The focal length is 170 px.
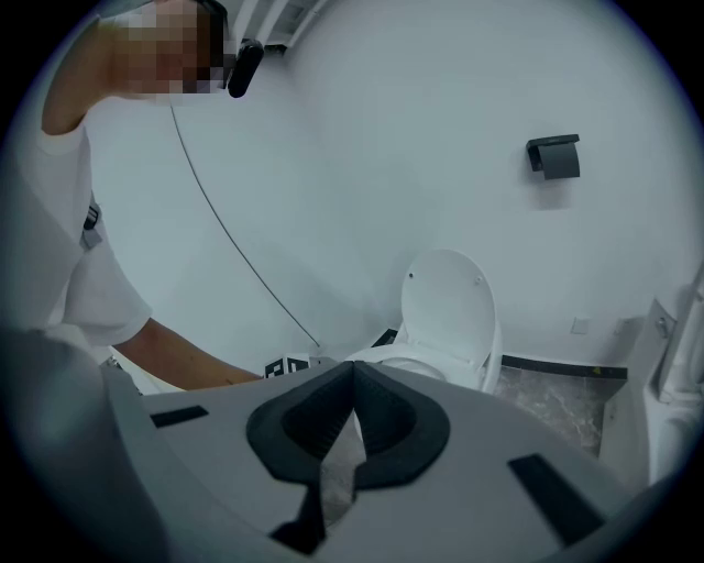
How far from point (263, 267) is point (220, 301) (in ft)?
0.886

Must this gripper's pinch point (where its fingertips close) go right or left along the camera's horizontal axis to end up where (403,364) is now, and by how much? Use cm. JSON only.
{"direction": "right", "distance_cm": 21.6}

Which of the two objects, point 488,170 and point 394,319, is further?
point 394,319

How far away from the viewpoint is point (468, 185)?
1.849ft

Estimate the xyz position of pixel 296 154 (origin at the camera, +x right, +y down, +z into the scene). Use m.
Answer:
(-0.363, -0.795, 0.888)

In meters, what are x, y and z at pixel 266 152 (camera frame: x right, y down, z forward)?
(-0.507, -0.742, 0.771)

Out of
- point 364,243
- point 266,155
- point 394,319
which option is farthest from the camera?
point 394,319

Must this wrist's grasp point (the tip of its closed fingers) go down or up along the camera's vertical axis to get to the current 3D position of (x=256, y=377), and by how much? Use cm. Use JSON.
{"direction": "down", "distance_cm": 13.2}

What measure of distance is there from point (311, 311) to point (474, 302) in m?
0.828

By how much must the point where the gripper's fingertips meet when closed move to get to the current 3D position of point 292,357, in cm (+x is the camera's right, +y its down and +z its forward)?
(-9.8, 8.4, 15.4)

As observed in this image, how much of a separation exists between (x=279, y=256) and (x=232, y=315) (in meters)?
0.384

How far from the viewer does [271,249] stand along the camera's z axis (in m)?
0.820

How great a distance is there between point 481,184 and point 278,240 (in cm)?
99.5

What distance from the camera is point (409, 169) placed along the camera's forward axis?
0.706m

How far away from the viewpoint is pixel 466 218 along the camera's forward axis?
2.078 ft

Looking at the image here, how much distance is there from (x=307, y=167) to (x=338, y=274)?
28.98 inches

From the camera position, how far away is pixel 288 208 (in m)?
0.875

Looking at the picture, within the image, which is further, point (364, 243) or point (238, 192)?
point (364, 243)

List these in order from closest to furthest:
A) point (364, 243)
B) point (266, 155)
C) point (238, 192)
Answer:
point (238, 192), point (266, 155), point (364, 243)

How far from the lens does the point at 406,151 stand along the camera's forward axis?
26.23 inches

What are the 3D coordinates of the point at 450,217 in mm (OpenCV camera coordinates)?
(452, -286, 684)

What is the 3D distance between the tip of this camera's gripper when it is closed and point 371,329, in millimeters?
1272

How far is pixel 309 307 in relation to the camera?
3.167ft

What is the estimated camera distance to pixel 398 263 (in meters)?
1.027

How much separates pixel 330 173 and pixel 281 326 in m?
1.049

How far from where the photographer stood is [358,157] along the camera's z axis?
859mm
